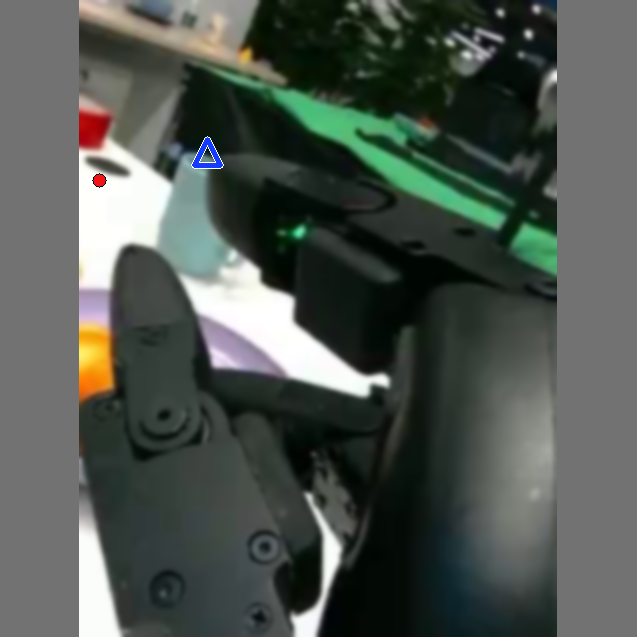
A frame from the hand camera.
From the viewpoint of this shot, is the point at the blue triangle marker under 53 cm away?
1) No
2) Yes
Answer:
1
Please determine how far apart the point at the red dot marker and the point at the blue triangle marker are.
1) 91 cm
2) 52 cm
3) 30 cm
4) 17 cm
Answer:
2
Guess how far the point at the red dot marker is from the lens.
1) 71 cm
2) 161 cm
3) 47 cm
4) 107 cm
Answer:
1
